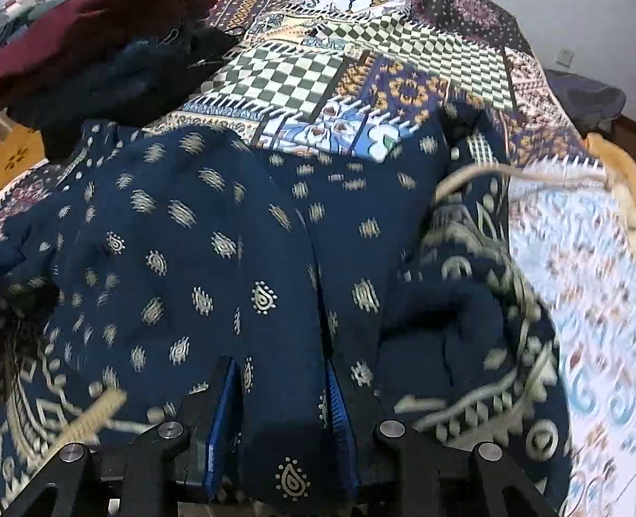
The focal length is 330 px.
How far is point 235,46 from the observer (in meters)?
0.340

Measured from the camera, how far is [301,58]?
1.000 ft

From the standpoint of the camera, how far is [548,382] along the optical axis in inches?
3.23

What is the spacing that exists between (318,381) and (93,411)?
4.08 inches

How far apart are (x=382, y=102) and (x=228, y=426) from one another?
11.85 inches

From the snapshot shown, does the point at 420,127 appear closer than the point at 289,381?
No

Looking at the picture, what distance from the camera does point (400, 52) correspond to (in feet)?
1.203

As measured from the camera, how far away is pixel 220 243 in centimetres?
14.0

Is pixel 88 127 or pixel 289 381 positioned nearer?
pixel 289 381

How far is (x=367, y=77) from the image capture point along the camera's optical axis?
0.299m

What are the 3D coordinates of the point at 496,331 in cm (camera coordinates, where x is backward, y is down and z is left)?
(-10.4, 2.5, -6.5)

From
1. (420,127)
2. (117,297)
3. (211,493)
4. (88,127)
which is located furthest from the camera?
(88,127)

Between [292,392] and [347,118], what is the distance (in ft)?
0.837

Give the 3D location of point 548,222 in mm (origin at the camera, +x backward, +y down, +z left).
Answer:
(-161, -24, -139)

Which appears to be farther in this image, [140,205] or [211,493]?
[140,205]

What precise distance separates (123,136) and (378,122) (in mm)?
234

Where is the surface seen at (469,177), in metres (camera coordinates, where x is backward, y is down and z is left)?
(-0.164, -0.045, -0.084)

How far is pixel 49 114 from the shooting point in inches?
10.45

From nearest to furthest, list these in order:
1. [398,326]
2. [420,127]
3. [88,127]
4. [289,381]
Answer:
1. [289,381]
2. [398,326]
3. [420,127]
4. [88,127]

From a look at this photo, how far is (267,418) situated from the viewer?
8.6 centimetres

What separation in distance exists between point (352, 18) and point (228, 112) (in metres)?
0.313

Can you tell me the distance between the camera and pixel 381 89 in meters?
0.294

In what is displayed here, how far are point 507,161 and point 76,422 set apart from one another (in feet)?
0.929
